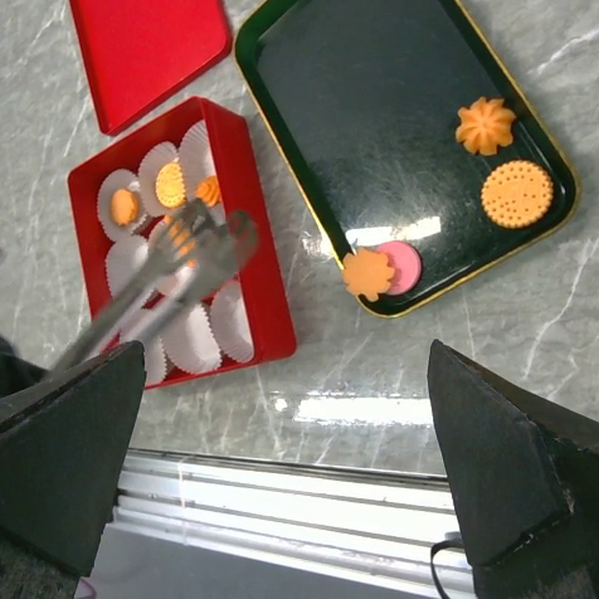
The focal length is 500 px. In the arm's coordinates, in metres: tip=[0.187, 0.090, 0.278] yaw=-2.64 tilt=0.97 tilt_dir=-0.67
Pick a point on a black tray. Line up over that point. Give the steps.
Black tray: at (361, 82)
Going straight down, the gripper lands at: (472, 313)
Offset right in the image ≈ -0.092 m
Offset up in the image ≈ 0.199 m
Image right, in the arm's axes = (cos(yaw), sin(yaw)) = (cos(-2.64), sin(-2.64)) = (-0.877, -0.481)
Image up, in the arm's axes = (-sin(yaw), cos(yaw)) = (0.481, -0.877)
Move = offset right × image right + offset up × image up = -0.092 × (-0.877, -0.481) + 0.199 × (0.481, -0.877) = (0.176, -0.130) m
Target = tip + move = (0.187, 0.090) + (0.176, -0.130) = (0.363, -0.040) m
Length of the move = √(0.176² + (-0.130)²) = 0.219 m
Lined up before the move (within 0.02 m)? 0.219 ≥ 0.02, so no
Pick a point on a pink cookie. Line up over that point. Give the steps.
Pink cookie: at (404, 258)
Going straight down, the gripper lands at: (472, 313)
Offset right in the image ≈ -0.051 m
Offset up in the image ≈ 0.044 m
Image right, in the arm's axes = (cos(yaw), sin(yaw)) = (cos(-2.64), sin(-2.64)) = (-0.877, -0.481)
Image up, in the arm's axes = (-sin(yaw), cos(yaw)) = (0.481, -0.877)
Move = offset right × image right + offset up × image up = -0.051 × (-0.877, -0.481) + 0.044 × (0.481, -0.877) = (0.066, -0.014) m
Target = tip + move = (0.187, 0.090) + (0.066, -0.014) = (0.253, 0.076) m
Length of the move = √(0.066² + (-0.014)²) = 0.067 m
Lined up before the move (within 0.02 m)? 0.067 ≥ 0.02, so no
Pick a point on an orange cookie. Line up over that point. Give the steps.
Orange cookie: at (519, 190)
Going straight down, the gripper lands at: (472, 313)
Offset right in the image ≈ 0.036 m
Offset up in the image ≈ 0.090 m
Image right, in the arm's axes = (cos(yaw), sin(yaw)) = (cos(-2.64), sin(-2.64)) = (-0.877, -0.481)
Image up, in the arm's axes = (-sin(yaw), cos(yaw)) = (0.481, -0.877)
Move = offset right × image right + offset up × image up = 0.036 × (-0.877, -0.481) + 0.090 × (0.481, -0.877) = (0.012, -0.096) m
Target = tip + move = (0.187, 0.090) + (0.012, -0.096) = (0.199, -0.006) m
Length of the move = √(0.012² + (-0.096)²) = 0.097 m
Lined up before the move (within 0.02 m)? 0.097 ≥ 0.02, so no
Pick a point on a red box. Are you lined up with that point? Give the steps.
Red box: at (242, 193)
Going straight down, the gripper lands at: (472, 313)
Offset right in the image ≈ -0.195 m
Offset up in the image ≈ 0.107 m
Image right, in the arm's axes = (cos(yaw), sin(yaw)) = (cos(-2.64), sin(-2.64)) = (-0.877, -0.481)
Image up, in the arm's axes = (-sin(yaw), cos(yaw)) = (0.481, -0.877)
Move = offset right × image right + offset up × image up = -0.195 × (-0.877, -0.481) + 0.107 × (0.481, -0.877) = (0.222, 0.000) m
Target = tip + move = (0.187, 0.090) + (0.222, 0.000) = (0.409, 0.090) m
Length of the move = √(0.222² + 0.000²) = 0.222 m
Lined up (within 0.02 m)? 0.222 ≥ 0.02, so no
